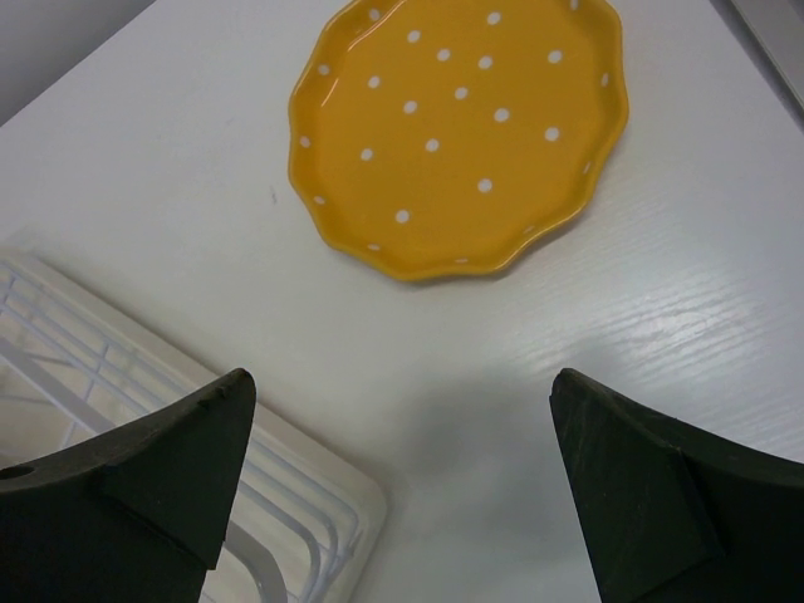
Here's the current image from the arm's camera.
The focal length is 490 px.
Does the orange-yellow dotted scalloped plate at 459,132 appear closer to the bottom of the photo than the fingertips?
no

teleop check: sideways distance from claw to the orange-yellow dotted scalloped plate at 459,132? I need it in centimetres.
right 3.2

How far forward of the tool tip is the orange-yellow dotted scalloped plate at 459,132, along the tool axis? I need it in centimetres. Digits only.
15.4

